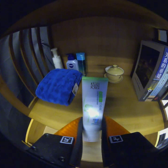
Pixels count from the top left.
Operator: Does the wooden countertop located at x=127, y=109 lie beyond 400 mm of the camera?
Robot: No.
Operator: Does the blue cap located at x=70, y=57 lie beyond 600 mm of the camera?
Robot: No.
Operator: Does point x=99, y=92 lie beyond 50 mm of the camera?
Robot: Yes.
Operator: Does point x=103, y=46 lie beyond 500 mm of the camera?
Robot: No.
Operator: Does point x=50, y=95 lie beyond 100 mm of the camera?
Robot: Yes.
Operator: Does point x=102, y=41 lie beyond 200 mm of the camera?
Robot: Yes.
